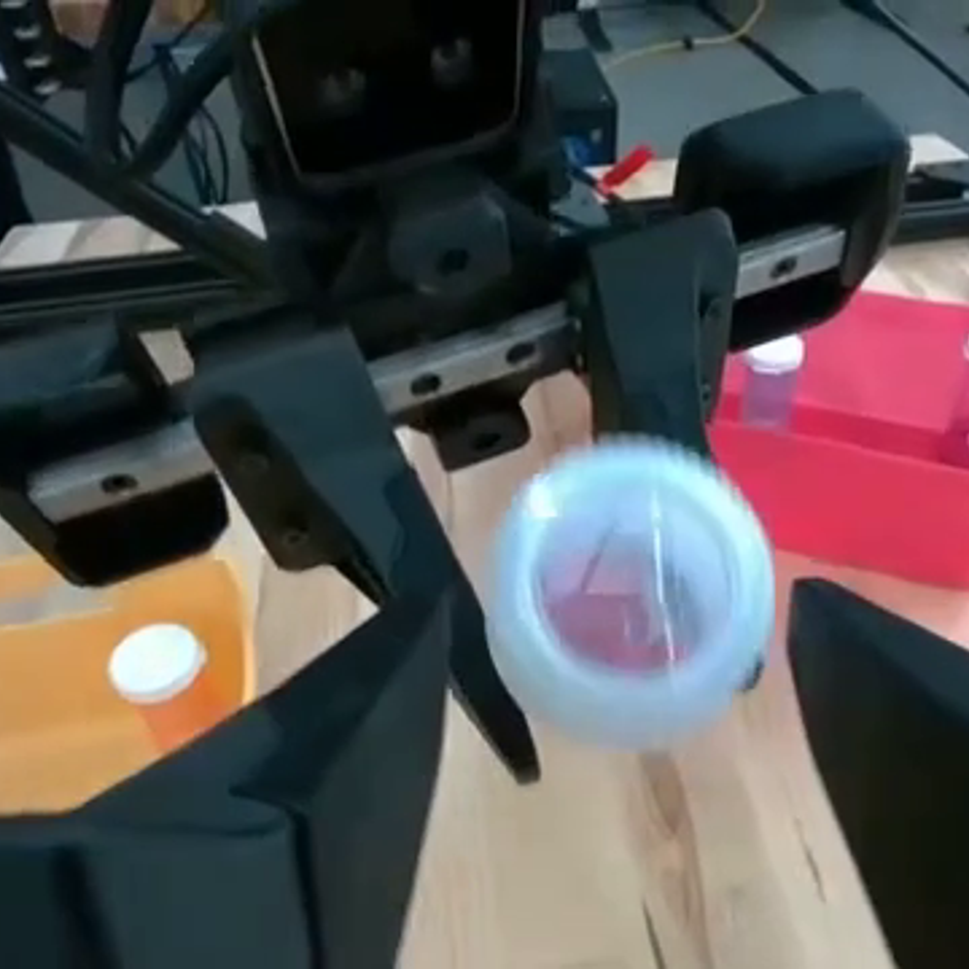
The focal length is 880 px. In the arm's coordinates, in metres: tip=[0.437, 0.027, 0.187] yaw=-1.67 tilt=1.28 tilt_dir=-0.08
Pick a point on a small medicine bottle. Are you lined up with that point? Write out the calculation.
Small medicine bottle: at (162, 682)
Spot straight below the gripper: (641, 626)
Offset right in the picture ≈ -0.138 m
Offset up in the picture ≈ 0.099 m (as if seen from straight overhead; perspective puts the point's pixel below the landing spot)
Picture right, in the arm's axes = (cos(yaw), sin(yaw)) = (cos(-1.67), sin(-1.67)) = (-0.099, -0.995)
Picture up, in the arm's axes = (-sin(yaw), cos(yaw)) = (0.995, -0.099)
Move = offset right × picture right + offset up × picture up = -0.138 × (-0.099, -0.995) + 0.099 × (0.995, -0.099) = (0.112, 0.128) m
New position = tip + move = (0.437, 0.027) + (0.112, 0.128) = (0.549, 0.155) m
Distance to move = √(0.112² + 0.128²) = 0.170 m
Lined up (within 0.02 m)? 0.170 ≥ 0.02, so no
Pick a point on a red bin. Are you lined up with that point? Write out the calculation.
Red bin: at (862, 501)
Spot straight below the gripper: (641, 626)
Offset right in the picture ≈ 0.102 m
Offset up in the picture ≈ 0.195 m
Picture right, in the arm's axes = (cos(yaw), sin(yaw)) = (cos(-1.67), sin(-1.67)) = (-0.099, -0.995)
Picture up, in the arm's axes = (-sin(yaw), cos(yaw)) = (0.995, -0.099)
Move = offset right × picture right + offset up × picture up = 0.102 × (-0.099, -0.995) + 0.195 × (0.995, -0.099) = (0.184, -0.121) m
New position = tip + move = (0.437, 0.027) + (0.184, -0.121) = (0.621, -0.094) m
Distance to move = √(0.184² + (-0.121)²) = 0.220 m
Lined up (within 0.02 m)? 0.220 ≥ 0.02, so no
